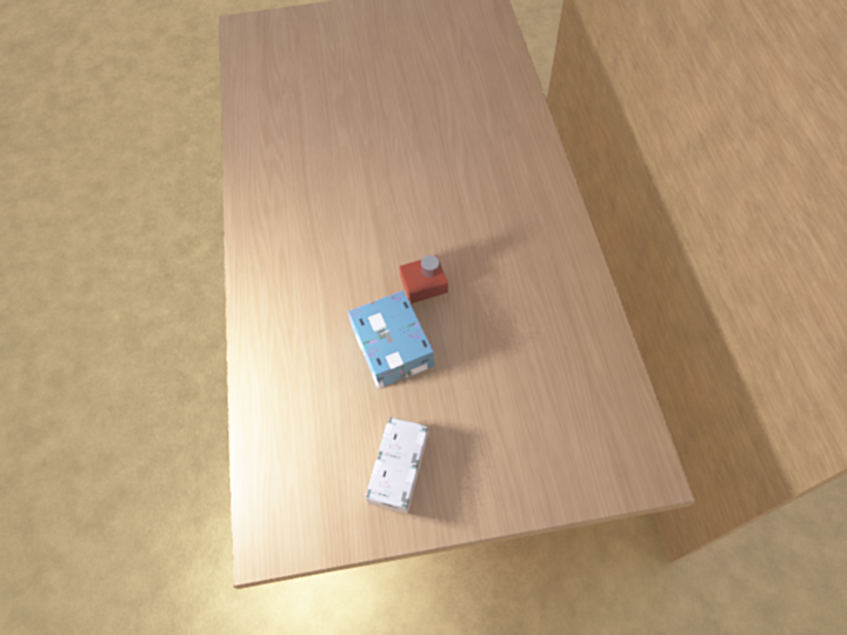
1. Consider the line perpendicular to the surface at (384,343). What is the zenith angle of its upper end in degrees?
0
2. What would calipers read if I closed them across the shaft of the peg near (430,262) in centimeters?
3
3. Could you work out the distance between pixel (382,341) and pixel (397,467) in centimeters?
20
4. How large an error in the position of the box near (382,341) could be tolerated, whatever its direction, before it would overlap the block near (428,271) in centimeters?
1
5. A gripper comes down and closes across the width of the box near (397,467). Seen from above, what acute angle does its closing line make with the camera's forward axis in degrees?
76
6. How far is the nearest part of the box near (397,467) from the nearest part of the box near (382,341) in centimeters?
7
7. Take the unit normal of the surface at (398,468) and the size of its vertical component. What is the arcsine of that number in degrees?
90
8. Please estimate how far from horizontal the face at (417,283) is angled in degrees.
1
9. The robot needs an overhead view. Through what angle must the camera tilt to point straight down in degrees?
29
